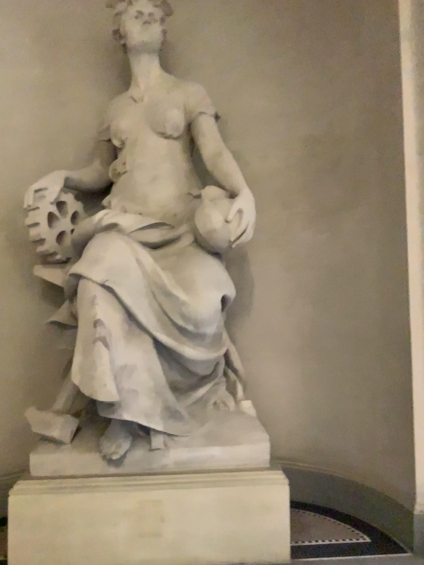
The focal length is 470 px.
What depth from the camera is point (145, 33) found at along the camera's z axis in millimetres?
3332

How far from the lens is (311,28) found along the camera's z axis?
3.60 metres

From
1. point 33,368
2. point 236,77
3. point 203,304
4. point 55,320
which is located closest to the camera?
point 203,304

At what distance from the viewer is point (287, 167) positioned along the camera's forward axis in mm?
3672

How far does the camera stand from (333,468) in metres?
3.40

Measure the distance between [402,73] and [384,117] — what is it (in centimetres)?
29

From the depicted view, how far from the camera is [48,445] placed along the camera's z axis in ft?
9.18

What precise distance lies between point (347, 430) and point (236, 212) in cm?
179

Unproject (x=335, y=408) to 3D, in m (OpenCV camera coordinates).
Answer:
(0.89, 0.92, 3.40)

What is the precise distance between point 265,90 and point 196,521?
123 inches

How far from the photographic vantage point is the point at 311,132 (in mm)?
3576

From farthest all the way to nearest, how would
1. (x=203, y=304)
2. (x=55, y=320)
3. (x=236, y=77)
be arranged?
(x=236, y=77) → (x=55, y=320) → (x=203, y=304)

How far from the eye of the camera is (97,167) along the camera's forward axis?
3.63 meters

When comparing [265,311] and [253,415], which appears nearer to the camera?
[253,415]

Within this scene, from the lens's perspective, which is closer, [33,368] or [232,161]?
[232,161]

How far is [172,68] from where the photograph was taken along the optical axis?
3.93 m

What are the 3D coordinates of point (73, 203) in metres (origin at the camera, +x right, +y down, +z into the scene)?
(-0.95, -0.53, 3.18)

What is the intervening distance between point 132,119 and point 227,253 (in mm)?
1213

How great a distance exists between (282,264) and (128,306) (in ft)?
5.17

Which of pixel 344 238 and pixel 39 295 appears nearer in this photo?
pixel 344 238

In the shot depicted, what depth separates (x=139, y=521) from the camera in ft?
8.63

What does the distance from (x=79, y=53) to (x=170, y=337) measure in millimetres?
2555

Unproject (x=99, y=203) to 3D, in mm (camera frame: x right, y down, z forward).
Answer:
(-875, -600, 3621)
